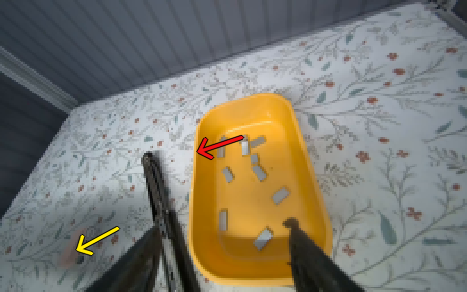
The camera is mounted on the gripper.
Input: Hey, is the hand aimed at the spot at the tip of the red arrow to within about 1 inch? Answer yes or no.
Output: No
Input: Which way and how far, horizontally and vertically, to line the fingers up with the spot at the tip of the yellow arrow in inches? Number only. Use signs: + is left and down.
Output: (10.7, 8.6)
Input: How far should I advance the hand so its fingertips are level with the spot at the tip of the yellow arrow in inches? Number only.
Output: 5.1
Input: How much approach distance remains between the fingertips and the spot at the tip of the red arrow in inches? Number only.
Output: 7.1
